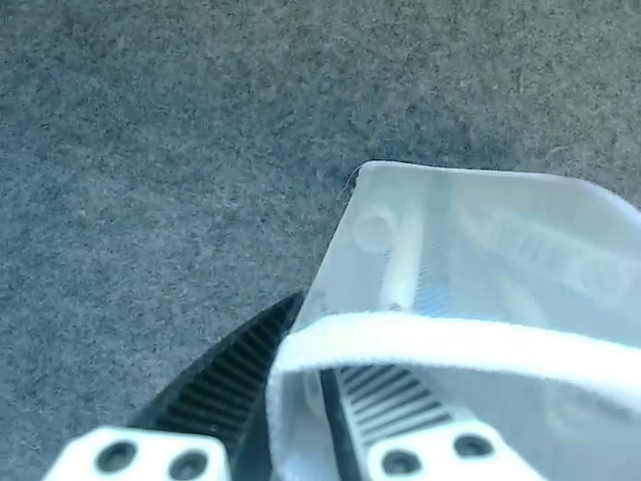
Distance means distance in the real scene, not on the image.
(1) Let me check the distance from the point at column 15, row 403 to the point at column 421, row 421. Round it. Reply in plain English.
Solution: The distance of the point at column 15, row 403 from the point at column 421, row 421 is about 10 inches.
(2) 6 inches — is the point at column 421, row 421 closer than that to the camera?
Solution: Yes.
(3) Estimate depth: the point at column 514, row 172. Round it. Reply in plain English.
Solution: From the lens, the point at column 514, row 172 is about 10 inches away.
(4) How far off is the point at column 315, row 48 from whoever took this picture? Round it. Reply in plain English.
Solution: From the viewpoint of this photo, the point at column 315, row 48 is 10 inches away.
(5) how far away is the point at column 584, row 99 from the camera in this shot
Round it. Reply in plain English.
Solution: In this image, the depth of the point at column 584, row 99 is roughly 10 inches.
